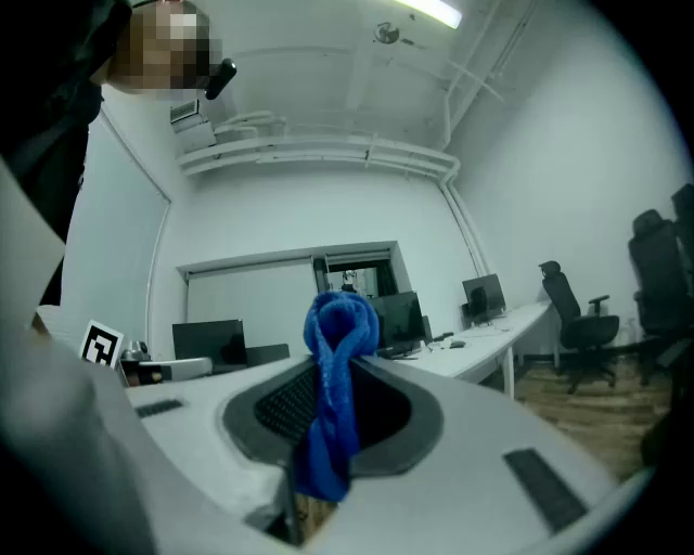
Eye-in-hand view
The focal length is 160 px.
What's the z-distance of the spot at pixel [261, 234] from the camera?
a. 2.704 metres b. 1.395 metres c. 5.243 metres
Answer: b. 1.395 metres
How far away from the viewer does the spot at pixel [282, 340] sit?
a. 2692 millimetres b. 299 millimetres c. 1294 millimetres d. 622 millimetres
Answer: c. 1294 millimetres
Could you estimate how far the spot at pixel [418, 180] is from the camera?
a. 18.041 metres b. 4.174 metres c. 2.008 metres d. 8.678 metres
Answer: c. 2.008 metres
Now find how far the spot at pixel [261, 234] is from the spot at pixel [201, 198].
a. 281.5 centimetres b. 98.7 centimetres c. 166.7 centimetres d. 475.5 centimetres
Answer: b. 98.7 centimetres
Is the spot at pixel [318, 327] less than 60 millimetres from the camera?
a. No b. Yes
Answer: a. No
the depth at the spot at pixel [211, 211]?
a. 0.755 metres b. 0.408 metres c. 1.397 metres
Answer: c. 1.397 metres
